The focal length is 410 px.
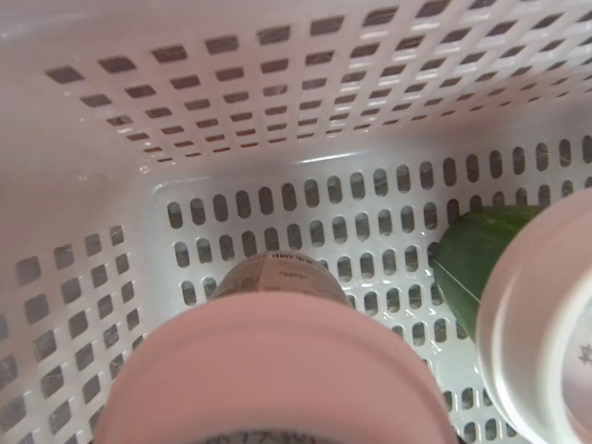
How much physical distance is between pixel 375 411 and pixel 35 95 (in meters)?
0.087

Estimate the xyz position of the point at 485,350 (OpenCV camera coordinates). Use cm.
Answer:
(4.9, 3.1, 11.0)

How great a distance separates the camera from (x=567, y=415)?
3.98 inches

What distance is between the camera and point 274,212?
0.553ft

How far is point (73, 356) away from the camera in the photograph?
12.6 centimetres

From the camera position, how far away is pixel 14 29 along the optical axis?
0.210 ft

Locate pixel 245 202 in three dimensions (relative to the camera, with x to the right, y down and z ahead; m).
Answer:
(-0.021, -0.007, 0.167)

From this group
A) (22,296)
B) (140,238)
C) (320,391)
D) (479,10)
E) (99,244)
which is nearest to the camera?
(320,391)

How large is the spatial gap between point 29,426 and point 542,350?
0.431ft

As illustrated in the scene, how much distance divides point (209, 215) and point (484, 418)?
0.489 feet

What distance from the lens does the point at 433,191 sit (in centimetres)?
17.2

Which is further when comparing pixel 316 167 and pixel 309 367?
pixel 316 167

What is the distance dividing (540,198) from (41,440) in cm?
19.7

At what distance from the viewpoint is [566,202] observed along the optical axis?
107 mm

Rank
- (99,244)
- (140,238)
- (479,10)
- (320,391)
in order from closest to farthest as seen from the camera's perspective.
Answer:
(320,391) < (479,10) < (99,244) < (140,238)

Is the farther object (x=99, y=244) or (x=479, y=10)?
(x=99, y=244)

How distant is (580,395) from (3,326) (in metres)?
0.148

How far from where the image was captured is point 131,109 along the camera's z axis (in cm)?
10.1

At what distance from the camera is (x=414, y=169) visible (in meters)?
0.170

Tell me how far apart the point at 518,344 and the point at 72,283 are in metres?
0.128

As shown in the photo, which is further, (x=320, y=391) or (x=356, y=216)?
(x=356, y=216)

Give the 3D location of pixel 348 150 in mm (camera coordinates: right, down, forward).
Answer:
(21, -27, 166)

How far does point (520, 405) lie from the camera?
0.349ft
